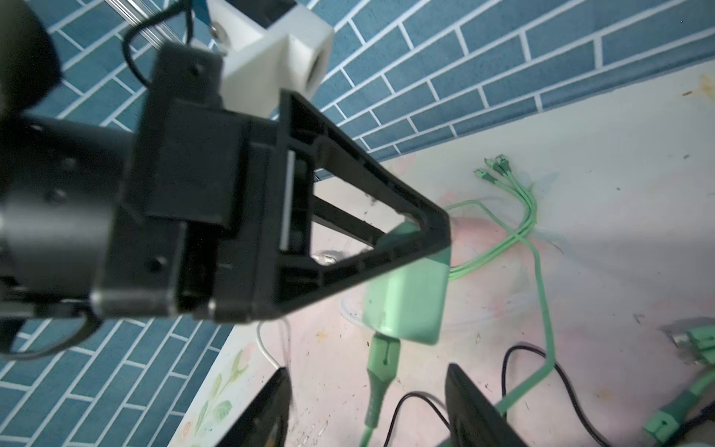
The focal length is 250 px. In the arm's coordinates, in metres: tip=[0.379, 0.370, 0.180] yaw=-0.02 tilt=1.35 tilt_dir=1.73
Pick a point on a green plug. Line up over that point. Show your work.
Green plug: at (375, 360)
Where the gripper would land: (361, 378)
Error right in the picture ≈ -0.008 m, ignoring height (the point only appears right of the landing spot because of the viewpoint)
Error up in the picture ≈ 0.016 m
Picture right, in the arm's axes = (cos(yaw), sin(yaw)) = (cos(-0.02), sin(-0.02)) = (1.000, -0.020)
Picture up, in the arm's axes = (-sin(yaw), cos(yaw)) = (0.020, 1.000)
Move = error right × picture right + error up × picture up = -0.008 × (1.000, -0.020) + 0.016 × (0.020, 1.000) = (-0.008, 0.016) m
New position = tip + move = (0.379, 0.370) + (-0.008, 0.016) = (0.371, 0.386) m
Distance to move = √((-0.008)² + 0.016²) = 0.018 m
Lined up before moving (within 0.02 m)? 0.018 < 0.02, so yes
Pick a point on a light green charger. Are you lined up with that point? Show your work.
Light green charger: at (403, 306)
Where the gripper would land: (361, 378)
Error right in the picture ≈ 0.020 m
Error up in the picture ≈ 0.024 m
Picture right, in the arm's axes = (cos(yaw), sin(yaw)) = (cos(-0.02), sin(-0.02)) = (1.000, -0.020)
Picture up, in the arm's axes = (-sin(yaw), cos(yaw)) = (0.020, 1.000)
Move = error right × picture right + error up × picture up = 0.020 × (1.000, -0.020) + 0.024 × (0.020, 1.000) = (0.020, 0.024) m
New position = tip + move = (0.379, 0.370) + (0.020, 0.024) = (0.399, 0.394) m
Distance to move = √(0.020² + 0.024²) = 0.031 m
Lined up (within 0.02 m)? 0.031 ≥ 0.02, so no
